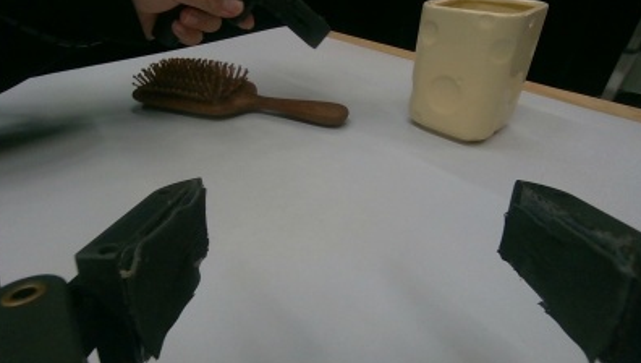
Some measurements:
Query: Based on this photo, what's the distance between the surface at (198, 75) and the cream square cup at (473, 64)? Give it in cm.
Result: 27.0 cm
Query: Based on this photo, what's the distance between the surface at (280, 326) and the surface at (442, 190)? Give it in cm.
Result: 15.6 cm
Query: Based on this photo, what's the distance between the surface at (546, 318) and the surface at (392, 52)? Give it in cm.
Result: 46.2 cm
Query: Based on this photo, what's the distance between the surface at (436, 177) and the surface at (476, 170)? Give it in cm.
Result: 3.6 cm
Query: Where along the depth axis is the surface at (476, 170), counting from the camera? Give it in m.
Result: 0.285 m
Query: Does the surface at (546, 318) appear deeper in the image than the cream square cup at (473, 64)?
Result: no
